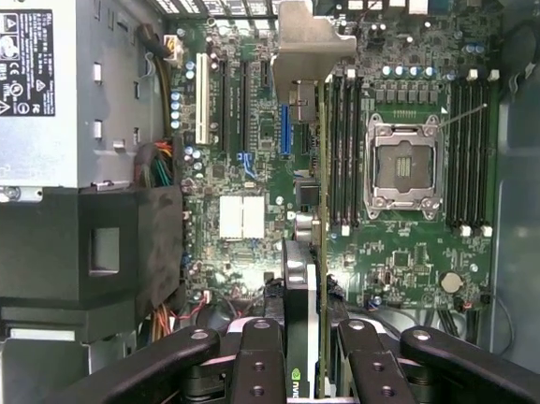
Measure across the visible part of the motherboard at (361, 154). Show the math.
True span: about 30.6 cm
Edges: (183, 154), (495, 154)
Span in the image = 495 - 183 = 312 px
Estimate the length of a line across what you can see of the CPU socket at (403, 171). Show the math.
True span: about 8.4 cm
Edges: (403, 123), (403, 209)
Span in the image = 209 - 123 = 86 px
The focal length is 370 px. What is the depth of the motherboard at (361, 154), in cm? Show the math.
Distance from the camera = focal length * true span / span in the image = 370 * 30.6 / 312 = 36.3 cm
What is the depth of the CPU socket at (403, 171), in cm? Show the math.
Distance from the camera = focal length * true span / span in the image = 370 * 8.4 / 86 = 36.1 cm
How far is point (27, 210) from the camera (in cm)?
22.6
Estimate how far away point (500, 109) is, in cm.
35.5
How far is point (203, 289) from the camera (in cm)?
37.4
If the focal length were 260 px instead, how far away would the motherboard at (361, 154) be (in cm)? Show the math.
Distance from the camera = focal length * true span / span in the image = 260 * 30.6 / 312 = 25.5 cm
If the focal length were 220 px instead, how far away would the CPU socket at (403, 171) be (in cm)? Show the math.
Distance from the camera = focal length * true span / span in the image = 220 * 8.4 / 86 = 21.5 cm
